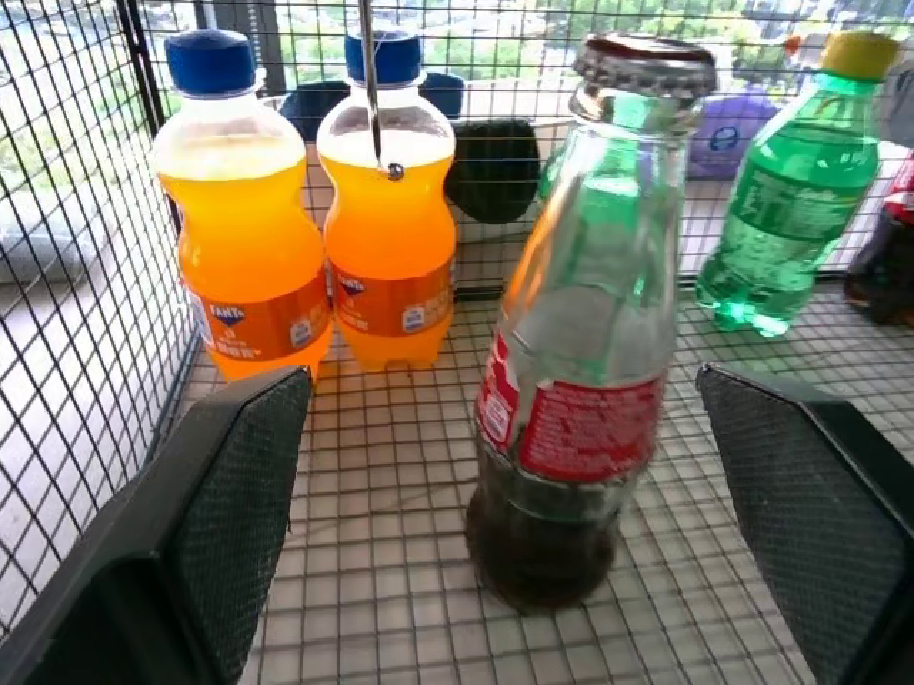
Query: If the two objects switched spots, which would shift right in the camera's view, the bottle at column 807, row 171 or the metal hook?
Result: the metal hook
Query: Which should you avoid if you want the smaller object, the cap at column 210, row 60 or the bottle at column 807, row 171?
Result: the bottle
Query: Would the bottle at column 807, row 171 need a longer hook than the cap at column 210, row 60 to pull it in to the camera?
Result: yes
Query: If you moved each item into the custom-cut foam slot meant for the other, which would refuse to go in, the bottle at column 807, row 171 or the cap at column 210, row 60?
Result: the bottle
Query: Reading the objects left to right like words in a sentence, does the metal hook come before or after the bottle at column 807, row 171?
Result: before
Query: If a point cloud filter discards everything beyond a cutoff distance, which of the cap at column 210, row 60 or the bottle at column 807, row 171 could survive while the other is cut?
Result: the cap
